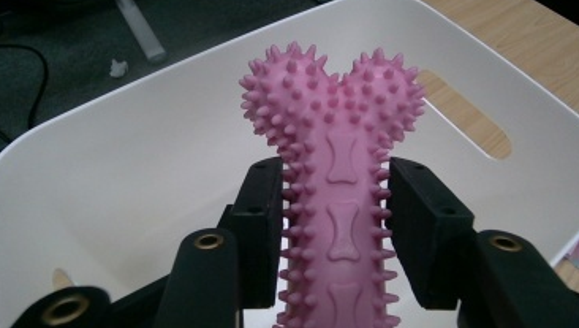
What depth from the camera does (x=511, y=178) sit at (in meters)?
0.214

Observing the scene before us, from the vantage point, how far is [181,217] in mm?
279

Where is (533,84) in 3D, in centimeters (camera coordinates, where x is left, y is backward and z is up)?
(-13.0, -17.7, 4.2)

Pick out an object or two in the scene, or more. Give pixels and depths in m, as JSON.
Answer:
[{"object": "spiky pink rubber bone toy", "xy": [334, 173], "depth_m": 0.091}]

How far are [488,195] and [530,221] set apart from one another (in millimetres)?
38

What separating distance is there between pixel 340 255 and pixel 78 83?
1.473 meters

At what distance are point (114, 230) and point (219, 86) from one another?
0.119m

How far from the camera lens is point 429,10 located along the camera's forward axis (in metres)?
0.209

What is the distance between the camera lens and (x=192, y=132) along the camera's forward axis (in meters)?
0.224

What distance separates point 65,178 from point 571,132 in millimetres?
266

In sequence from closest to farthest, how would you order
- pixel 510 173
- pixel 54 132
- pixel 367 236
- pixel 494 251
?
pixel 494 251 → pixel 367 236 → pixel 54 132 → pixel 510 173

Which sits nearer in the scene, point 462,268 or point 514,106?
point 462,268

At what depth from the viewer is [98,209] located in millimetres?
215

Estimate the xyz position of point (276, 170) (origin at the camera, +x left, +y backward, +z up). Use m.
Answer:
(0.004, -0.095, -0.002)

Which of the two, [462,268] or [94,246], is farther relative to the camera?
[94,246]

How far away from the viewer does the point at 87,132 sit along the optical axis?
0.593 feet

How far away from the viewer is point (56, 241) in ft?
0.614

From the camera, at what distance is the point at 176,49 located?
4.488 ft
